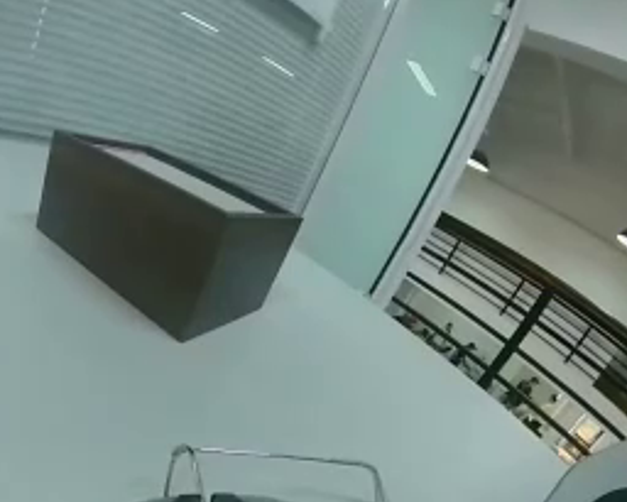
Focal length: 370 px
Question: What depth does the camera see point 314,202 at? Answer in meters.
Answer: ~1.348 m

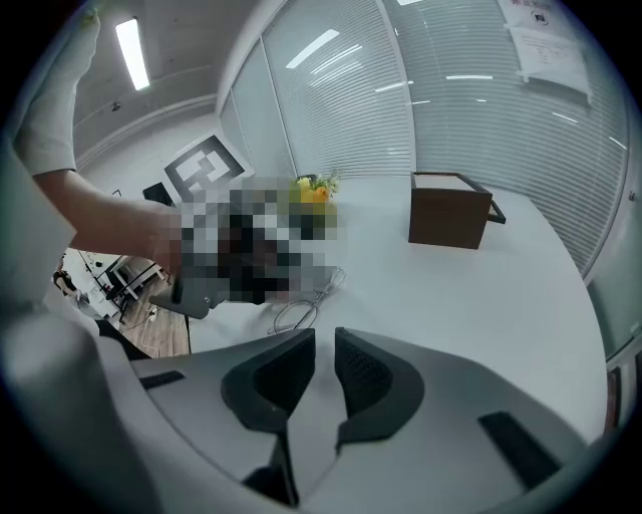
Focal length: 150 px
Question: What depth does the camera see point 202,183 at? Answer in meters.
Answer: ~0.090 m

